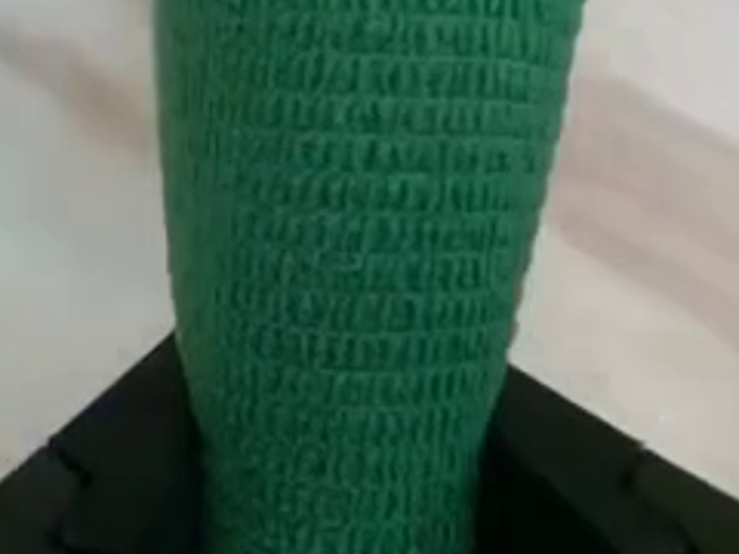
Out of the spot at (334,389) and the spot at (69,66), which is closer in? Return JSON.
=> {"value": "spot at (334,389)"}
Please determine whether the green cylinder at (377,96) is closer to the camera than the spot at (638,432). Return JSON.
=> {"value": true}
More than 270 mm between the camera and the spot at (682,161)? Return JSON.
=> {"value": false}
Please determine how far apart the green cylinder at (377,96) and the spot at (682,161) are. Answer in mm. Return JSON.
=> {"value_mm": 119}
